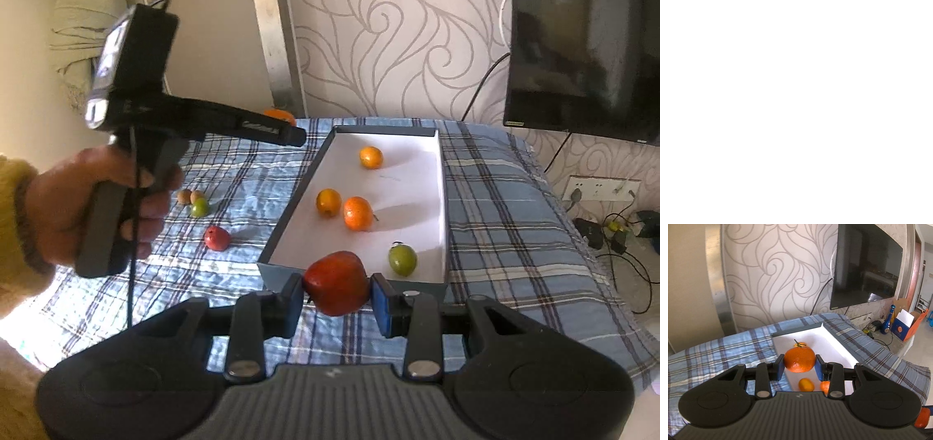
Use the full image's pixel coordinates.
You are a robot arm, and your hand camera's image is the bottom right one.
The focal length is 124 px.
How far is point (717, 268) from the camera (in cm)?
29.2
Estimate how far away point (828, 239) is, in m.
0.48
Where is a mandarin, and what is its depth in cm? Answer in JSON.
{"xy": [799, 360], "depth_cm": 12.7}
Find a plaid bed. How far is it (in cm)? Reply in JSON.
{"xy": [717, 350], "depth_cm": 29.5}
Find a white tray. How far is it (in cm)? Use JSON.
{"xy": [838, 347], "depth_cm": 33.7}
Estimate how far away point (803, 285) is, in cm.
55.2
